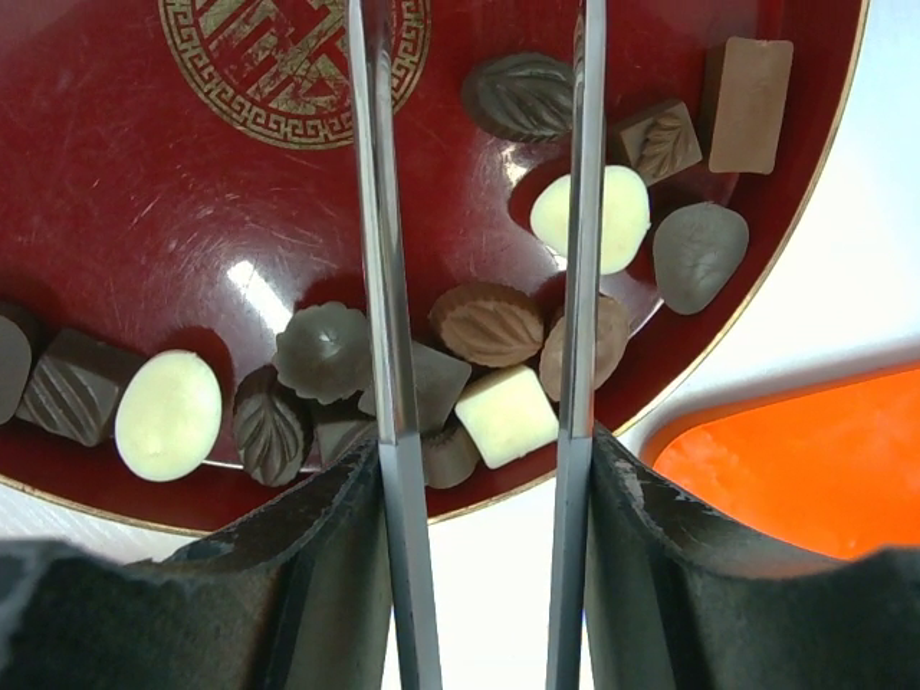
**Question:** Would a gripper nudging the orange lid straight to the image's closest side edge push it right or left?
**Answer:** Right

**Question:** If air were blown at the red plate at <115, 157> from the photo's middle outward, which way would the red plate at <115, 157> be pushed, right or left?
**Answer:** Left

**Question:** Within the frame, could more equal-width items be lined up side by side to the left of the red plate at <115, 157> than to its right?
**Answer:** No

